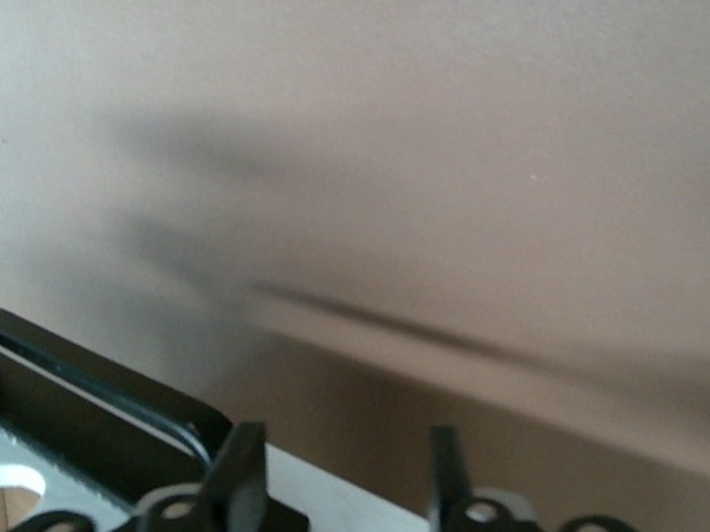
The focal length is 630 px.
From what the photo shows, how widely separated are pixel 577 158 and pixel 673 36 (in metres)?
0.056

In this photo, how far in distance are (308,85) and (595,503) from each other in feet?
0.788

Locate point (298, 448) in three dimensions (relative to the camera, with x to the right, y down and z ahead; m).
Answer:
(-0.034, 0.111, 0.395)

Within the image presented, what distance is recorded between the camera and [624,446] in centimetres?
26.5

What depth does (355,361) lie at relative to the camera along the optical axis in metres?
0.347

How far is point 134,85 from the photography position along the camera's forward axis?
1.318 ft

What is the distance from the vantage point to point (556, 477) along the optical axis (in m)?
0.290

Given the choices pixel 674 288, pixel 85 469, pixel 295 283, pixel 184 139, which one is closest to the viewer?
pixel 85 469

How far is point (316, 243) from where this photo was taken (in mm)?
341

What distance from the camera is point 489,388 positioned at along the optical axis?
11.76 inches

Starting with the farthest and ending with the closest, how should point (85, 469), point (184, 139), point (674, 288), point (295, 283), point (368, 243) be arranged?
point (184, 139) → point (295, 283) → point (368, 243) → point (674, 288) → point (85, 469)

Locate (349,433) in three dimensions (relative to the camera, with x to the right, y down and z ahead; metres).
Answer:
(-0.003, 0.095, 0.365)

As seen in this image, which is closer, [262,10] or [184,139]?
[262,10]

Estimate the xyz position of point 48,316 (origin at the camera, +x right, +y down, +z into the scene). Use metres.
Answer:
(-0.262, 0.042, 0.555)

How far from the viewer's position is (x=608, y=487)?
0.275m

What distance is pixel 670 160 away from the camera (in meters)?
0.223

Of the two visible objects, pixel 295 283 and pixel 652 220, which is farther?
pixel 295 283

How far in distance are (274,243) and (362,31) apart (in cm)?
13.0

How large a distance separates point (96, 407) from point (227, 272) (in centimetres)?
15.4

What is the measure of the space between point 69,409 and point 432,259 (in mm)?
165

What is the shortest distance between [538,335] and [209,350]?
0.232m

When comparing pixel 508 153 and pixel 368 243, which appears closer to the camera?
pixel 508 153

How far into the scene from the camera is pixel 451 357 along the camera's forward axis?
0.307 meters
